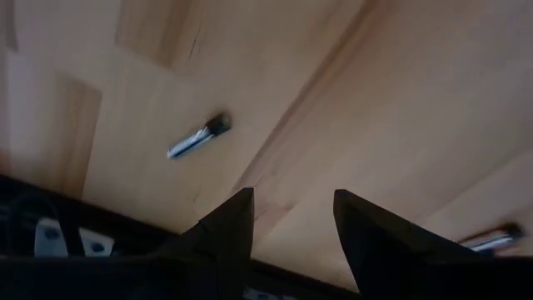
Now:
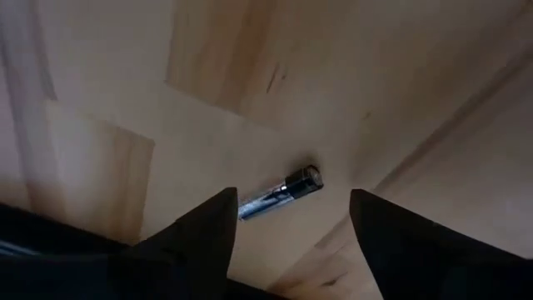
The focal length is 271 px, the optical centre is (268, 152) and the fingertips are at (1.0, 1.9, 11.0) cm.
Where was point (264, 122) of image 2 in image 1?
[189, 77]
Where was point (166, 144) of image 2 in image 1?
[113, 96]
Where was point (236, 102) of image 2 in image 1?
[168, 61]
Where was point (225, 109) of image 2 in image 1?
[160, 67]
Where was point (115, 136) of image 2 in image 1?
[68, 87]
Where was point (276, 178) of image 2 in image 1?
[199, 123]
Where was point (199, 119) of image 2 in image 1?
[140, 74]
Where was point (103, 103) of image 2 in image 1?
[61, 58]
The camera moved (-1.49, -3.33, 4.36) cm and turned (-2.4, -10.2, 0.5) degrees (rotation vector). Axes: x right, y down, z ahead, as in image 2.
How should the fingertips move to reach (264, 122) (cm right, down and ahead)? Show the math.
Same point in image 1: (189, 77)
Lens distortion: small
Corrected for the turn = (189, 77) rotated by (2.4, 10.2, -0.5) degrees = (238, 68)
Shift in y = 68 − 122 = -54 px
Pixels from centre = 68 − 152 = -84 px
Depth = (focal length × move down − pixels from centre × move ahead) ÷ shift = (271 × (-3.33) − (-84) × 4.36) ÷ (-54) = (-902.43 − (-366.24)) ÷ (-54) = -536.19 ÷ (-54) = 9.9 cm
Right of the camera = (x − centre x) × depth ÷ focal length = (264 − 268) × 9.9 ÷ 271 = -0.1 cm
Down from the camera = (y − centre y) × depth ÷ focal length = (122 − 152) × 9.9 ÷ 271 = -1.1 cm
From the fingertips = (right, down, depth) − fingertips = (-0.1, -1.1, 9.9) − (1.0, 1.9, 11.0) = (-1.1, -3.0, -1.1) cm
Would the fingertips close on that exact spot? no
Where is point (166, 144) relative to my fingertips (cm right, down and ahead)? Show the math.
Same point in image 1: (113, 96)
Lens distortion: small
Corrected for the turn = (113, 96) rotated by (2.4, 10.2, -0.5) degrees = (170, 90)
Shift in y = 90 − 144 = -54 px
Pixels from centre = 90 − 152 = -62 px
Depth = (focal length × move down − pixels from centre × move ahead) ÷ shift = (271 × (-3.33) − (-62) × 4.36) ÷ (-54) = (-902.43 − (-270.32)) ÷ (-54) = -632.11 ÷ (-54) = 11.7 cm
Right of the camera = (x − centre x) × depth ÷ focal length = (166 − 268) × 11.7 ÷ 271 = -4.4 cm
Down from the camera = (y − centre y) × depth ÷ focal length = (144 − 152) × 11.7 ÷ 271 = -0.3 cm
From the fingertips = (right, down, depth) − fingertips = (-4.4, -0.3, 11.7) − (1.0, 1.9, 11.0) = (-5.4, -2.2, 0.7) cm
Would the fingertips close on that exact spot? no
